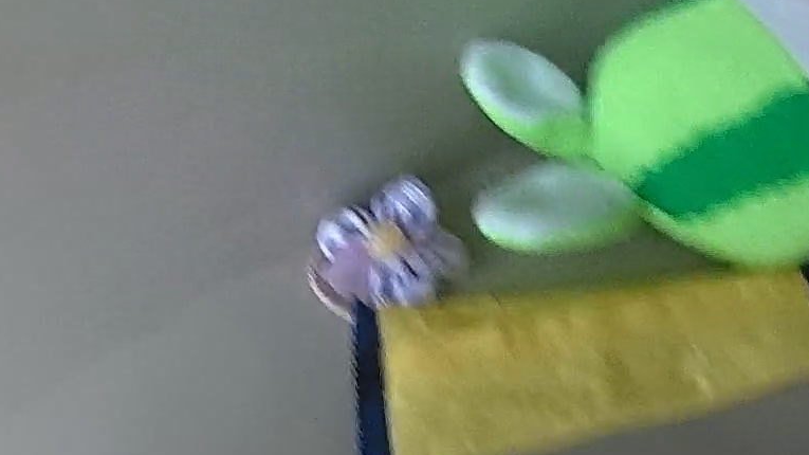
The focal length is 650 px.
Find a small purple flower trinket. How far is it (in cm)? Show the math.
Location: (387, 254)
Edge pixels: (315, 292), (439, 225)
Span in the image = √((439 - 315)² + (292 - 225)²) = 141 px
Actual span ≈ 4.1 cm
Distance from the camera = focal length · actual span / span in the image = 650 · 4.1 / 141 = 18.9 cm
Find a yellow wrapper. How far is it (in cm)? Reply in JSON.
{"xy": [604, 370], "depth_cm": 16.8}
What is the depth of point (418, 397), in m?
0.164
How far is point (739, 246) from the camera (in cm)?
17.7
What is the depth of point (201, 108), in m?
0.141
